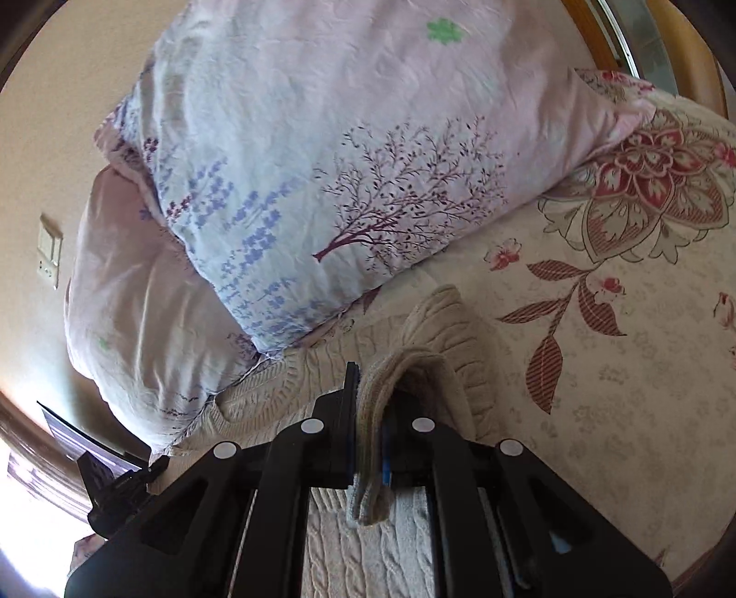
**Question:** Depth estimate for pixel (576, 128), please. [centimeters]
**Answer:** Around 12.7 centimeters.

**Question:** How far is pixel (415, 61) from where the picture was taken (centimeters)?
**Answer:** Around 12.2 centimeters.

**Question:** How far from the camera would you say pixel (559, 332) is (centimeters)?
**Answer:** Around 12.0 centimeters.

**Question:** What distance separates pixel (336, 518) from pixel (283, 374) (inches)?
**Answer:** Around 6.3 inches.

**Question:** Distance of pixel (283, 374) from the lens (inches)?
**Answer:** Around 10.5 inches.

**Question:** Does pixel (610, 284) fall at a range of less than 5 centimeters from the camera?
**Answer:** No.

